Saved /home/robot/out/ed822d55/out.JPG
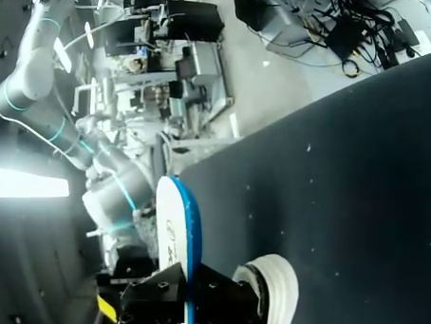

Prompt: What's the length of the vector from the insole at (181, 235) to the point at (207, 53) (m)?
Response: roughly 2.04 meters

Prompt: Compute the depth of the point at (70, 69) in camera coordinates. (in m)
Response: roughly 3.26 meters

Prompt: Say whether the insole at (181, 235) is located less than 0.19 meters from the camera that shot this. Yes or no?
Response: yes

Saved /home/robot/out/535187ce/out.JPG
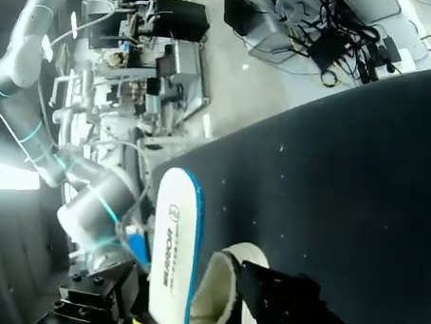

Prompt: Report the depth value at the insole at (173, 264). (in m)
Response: roughly 0.13 meters

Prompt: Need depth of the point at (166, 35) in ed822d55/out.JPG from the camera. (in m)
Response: roughly 1.73 meters

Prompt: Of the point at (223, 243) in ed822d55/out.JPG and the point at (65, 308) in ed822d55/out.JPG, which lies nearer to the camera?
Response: the point at (223, 243) in ed822d55/out.JPG

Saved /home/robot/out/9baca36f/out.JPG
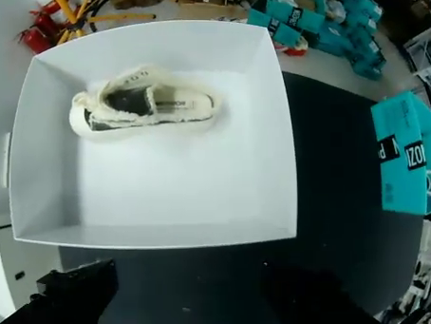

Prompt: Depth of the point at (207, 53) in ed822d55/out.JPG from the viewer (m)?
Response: roughly 1.80 meters

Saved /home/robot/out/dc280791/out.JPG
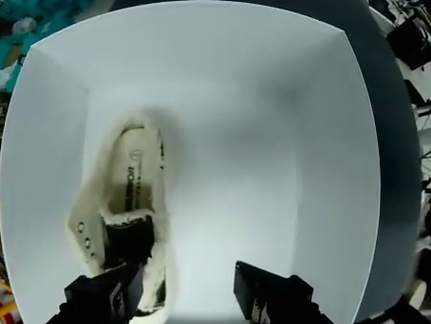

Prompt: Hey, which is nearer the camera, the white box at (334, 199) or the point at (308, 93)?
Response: the white box at (334, 199)

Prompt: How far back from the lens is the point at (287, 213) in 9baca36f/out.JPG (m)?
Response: roughly 0.23 meters

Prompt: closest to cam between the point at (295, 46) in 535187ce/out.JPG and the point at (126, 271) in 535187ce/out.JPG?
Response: the point at (126, 271) in 535187ce/out.JPG

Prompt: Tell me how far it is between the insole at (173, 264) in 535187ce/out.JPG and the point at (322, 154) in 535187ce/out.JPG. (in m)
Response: roughly 0.15 meters

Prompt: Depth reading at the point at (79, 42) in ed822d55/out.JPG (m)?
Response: roughly 3.59 meters

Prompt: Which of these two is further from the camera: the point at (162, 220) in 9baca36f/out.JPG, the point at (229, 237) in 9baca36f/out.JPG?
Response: the point at (162, 220) in 9baca36f/out.JPG

